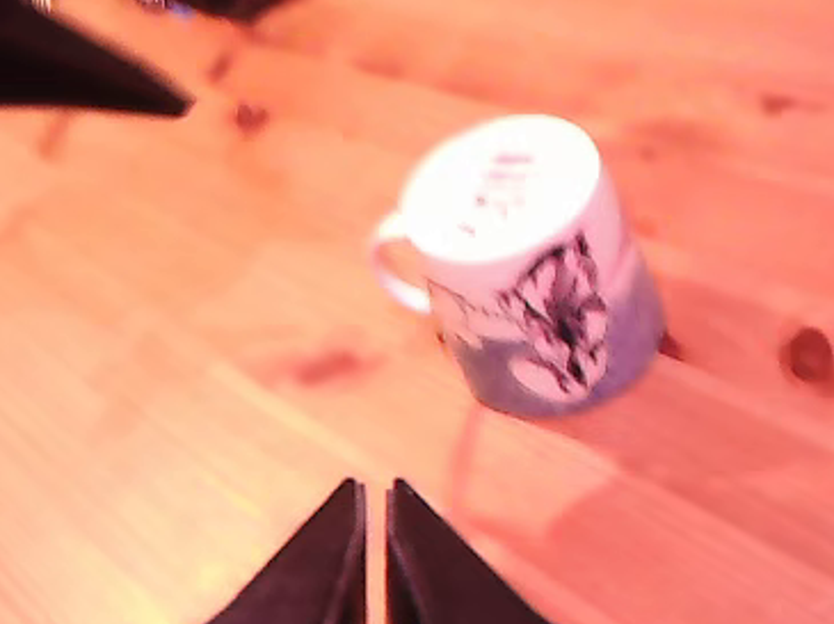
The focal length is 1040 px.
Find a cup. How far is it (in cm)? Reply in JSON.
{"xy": [538, 289], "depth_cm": 34.3}
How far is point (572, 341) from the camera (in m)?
0.359
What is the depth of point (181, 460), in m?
0.441
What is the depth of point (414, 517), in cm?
11.8
